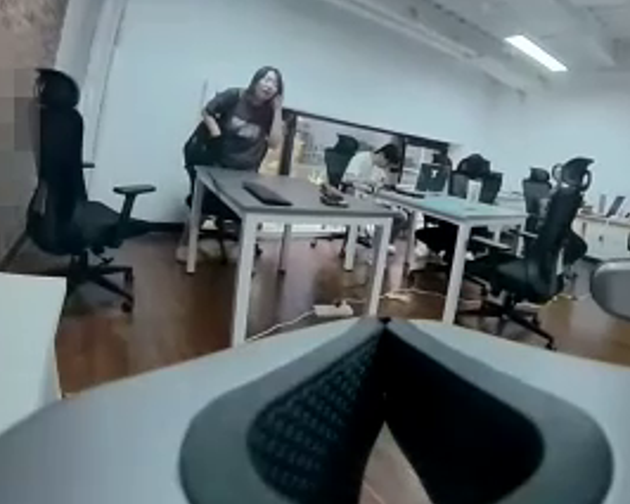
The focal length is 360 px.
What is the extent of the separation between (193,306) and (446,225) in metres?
1.887

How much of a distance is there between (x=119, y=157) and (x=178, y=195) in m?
0.570

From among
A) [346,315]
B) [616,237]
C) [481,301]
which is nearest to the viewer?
[346,315]

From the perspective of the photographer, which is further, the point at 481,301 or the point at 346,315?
the point at 481,301

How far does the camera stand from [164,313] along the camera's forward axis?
6.247 feet

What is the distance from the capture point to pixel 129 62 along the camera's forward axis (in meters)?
2.404

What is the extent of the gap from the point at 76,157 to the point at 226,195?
0.671 m

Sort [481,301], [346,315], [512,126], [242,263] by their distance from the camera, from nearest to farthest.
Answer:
[242,263]
[346,315]
[481,301]
[512,126]

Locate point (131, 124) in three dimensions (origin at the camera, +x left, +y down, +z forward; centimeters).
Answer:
(147.5, -92.1, 259.2)

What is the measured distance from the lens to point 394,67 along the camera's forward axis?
3544 mm

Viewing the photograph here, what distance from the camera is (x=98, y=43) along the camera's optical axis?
2185 millimetres

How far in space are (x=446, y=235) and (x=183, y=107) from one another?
2.373 metres

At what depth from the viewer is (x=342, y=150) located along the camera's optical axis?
10.823 feet

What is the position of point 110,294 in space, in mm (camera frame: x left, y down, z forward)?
(1114, 274, 1936)

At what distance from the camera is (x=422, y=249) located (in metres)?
3.415

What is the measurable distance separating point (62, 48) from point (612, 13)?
5.163 metres

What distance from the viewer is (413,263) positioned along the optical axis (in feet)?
10.640

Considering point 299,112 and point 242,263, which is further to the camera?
point 299,112

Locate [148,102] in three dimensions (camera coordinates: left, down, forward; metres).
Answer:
(1.364, -1.102, 2.588)

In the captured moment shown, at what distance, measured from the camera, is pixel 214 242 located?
10.045 feet

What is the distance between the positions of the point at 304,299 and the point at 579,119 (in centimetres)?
385.0

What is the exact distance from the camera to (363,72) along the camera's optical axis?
340.0 cm
